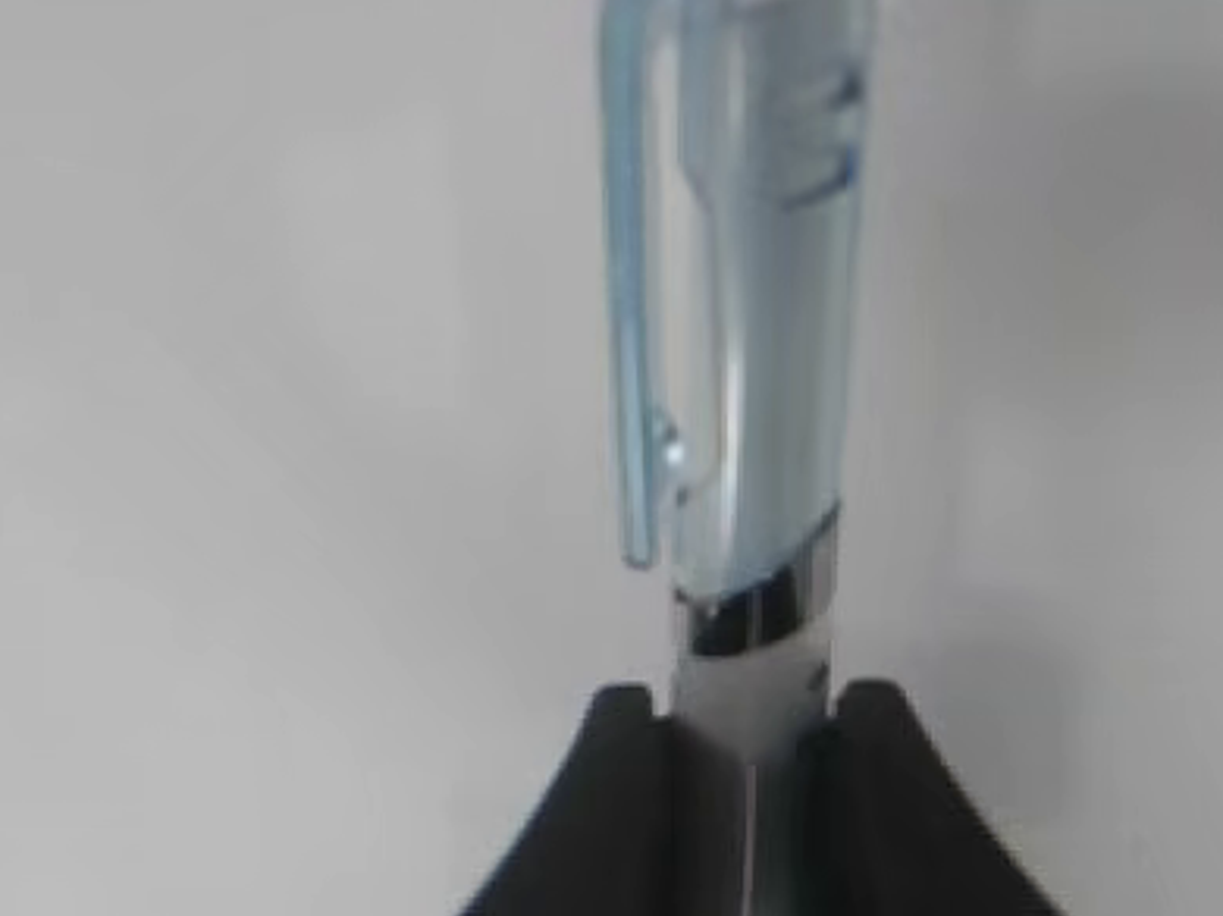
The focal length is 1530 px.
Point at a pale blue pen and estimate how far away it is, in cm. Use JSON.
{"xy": [741, 701], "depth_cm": 10.7}
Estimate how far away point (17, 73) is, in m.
0.154
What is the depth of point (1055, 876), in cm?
17.3
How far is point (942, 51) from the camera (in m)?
0.144
